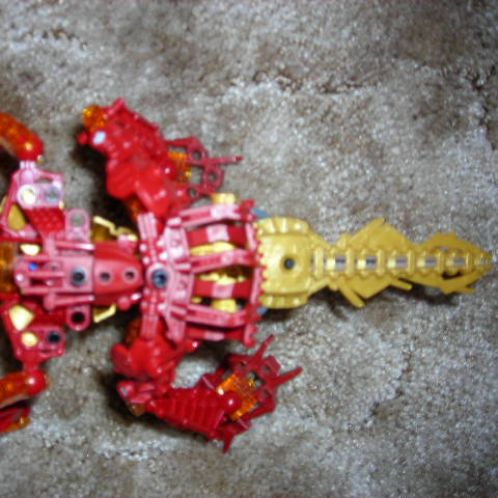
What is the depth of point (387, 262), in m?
0.244
